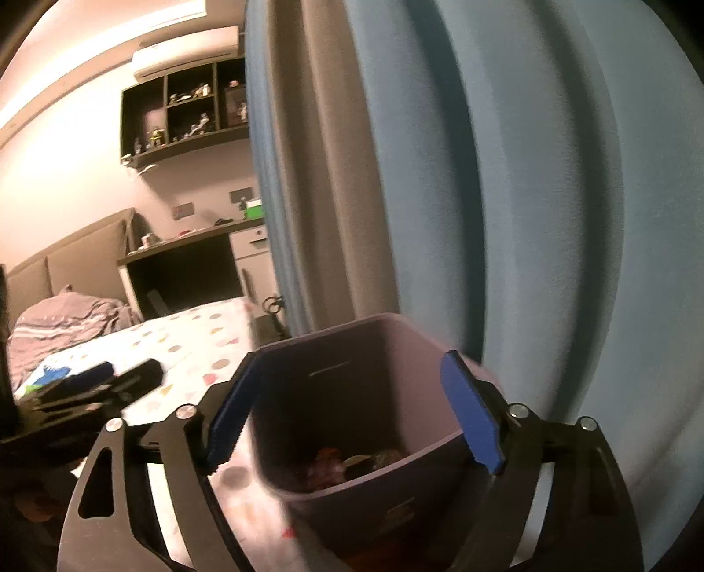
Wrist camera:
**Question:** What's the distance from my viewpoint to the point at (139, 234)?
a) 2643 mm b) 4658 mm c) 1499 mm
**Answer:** c)

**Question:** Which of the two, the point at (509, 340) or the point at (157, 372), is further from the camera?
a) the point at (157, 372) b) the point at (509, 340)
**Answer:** b)

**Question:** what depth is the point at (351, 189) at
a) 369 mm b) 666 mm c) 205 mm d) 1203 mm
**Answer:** a)

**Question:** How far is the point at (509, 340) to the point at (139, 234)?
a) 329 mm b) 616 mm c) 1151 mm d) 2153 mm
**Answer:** d)

